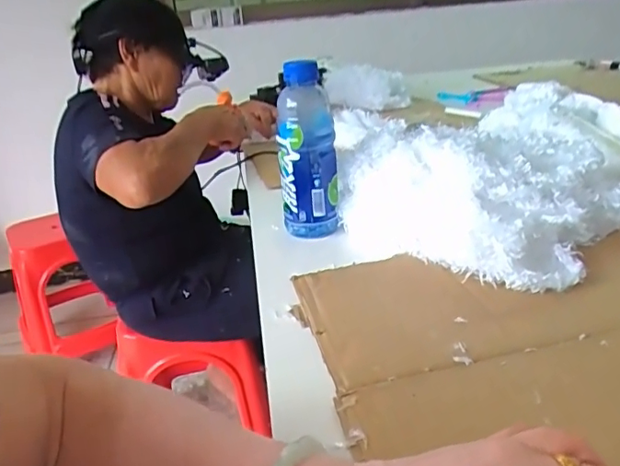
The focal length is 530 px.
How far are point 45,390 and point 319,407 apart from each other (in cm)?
18.8

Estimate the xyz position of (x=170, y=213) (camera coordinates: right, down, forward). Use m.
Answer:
(-0.315, -0.045, 1.199)

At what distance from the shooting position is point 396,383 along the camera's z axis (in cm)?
40.9

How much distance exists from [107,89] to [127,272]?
1.266ft

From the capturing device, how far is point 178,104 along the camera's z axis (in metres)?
1.175

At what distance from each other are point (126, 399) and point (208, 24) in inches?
100.78

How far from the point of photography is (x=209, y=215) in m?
1.259

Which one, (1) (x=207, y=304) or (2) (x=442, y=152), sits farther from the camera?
(1) (x=207, y=304)

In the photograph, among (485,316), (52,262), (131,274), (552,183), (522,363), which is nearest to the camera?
(522,363)

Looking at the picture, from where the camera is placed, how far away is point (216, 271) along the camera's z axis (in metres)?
1.058

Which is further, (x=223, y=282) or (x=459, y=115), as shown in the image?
(x=459, y=115)

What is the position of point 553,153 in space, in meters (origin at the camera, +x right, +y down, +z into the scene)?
(0.293, -0.096, 0.639)

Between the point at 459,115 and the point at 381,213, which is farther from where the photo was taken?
the point at 459,115

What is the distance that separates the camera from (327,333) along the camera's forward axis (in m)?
0.479

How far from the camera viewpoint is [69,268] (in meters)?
2.438

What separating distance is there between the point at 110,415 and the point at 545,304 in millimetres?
391

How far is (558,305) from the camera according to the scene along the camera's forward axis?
49.0 cm

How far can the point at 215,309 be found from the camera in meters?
1.098

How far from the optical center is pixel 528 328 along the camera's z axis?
1.510ft

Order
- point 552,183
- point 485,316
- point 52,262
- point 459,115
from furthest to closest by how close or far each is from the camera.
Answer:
1. point 52,262
2. point 459,115
3. point 552,183
4. point 485,316

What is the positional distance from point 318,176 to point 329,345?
255 mm

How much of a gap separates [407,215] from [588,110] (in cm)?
58.9

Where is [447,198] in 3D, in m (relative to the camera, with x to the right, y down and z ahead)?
(0.153, -0.038, 0.588)
